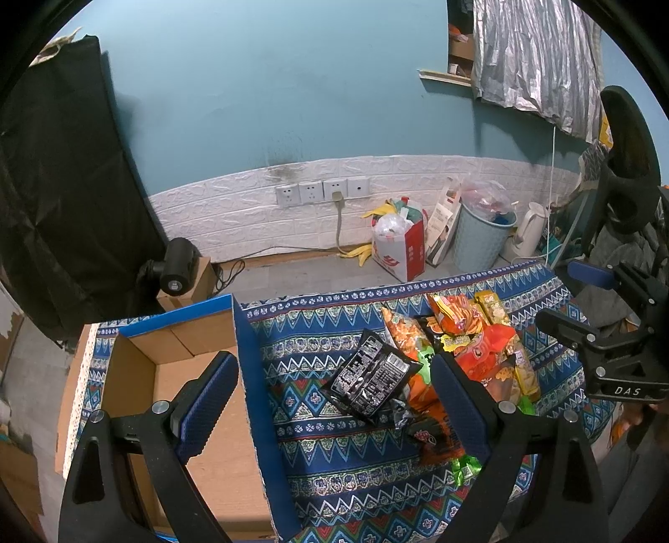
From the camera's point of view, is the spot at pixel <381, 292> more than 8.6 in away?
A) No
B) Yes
B)
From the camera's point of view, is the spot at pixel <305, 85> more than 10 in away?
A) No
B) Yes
B)
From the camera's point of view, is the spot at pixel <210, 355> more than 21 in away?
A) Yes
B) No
B)
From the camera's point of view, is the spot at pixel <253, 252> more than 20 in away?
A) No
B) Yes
B)
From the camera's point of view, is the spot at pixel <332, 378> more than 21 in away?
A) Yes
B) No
B)
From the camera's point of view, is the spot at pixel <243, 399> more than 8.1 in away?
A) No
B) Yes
B)
